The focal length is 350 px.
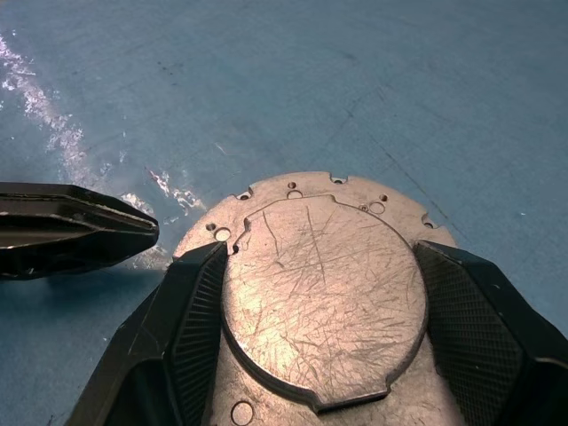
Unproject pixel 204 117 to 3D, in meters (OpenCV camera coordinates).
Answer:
(-0.044, -0.056, 0.205)

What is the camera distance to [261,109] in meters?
0.21

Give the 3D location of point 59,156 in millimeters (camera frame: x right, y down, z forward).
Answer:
(-118, -31, 186)

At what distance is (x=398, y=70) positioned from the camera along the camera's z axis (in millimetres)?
233

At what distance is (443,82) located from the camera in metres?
0.23

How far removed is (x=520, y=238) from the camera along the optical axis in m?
0.16

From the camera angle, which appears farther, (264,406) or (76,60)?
(76,60)

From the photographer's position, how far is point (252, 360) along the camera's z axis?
3.24 inches

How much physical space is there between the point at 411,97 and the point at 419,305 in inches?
6.58

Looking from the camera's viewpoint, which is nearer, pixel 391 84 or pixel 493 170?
pixel 493 170

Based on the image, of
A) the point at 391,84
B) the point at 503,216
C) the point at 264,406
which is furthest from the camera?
the point at 391,84

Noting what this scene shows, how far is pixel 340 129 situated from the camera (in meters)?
0.20

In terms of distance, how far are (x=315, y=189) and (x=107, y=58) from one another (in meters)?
0.20

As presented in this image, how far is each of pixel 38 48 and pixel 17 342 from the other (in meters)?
0.21

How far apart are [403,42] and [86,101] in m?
0.22

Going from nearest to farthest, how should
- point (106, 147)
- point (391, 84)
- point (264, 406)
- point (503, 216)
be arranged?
point (264, 406)
point (503, 216)
point (106, 147)
point (391, 84)

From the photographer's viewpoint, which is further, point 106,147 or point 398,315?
point 106,147

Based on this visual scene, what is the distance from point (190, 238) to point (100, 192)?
0.283ft

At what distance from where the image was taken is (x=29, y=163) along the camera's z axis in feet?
0.60

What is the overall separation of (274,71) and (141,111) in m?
0.09

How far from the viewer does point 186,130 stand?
0.651 ft

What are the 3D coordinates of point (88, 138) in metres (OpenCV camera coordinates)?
(-0.108, -0.042, 0.195)

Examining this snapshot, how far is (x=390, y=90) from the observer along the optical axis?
22.1cm
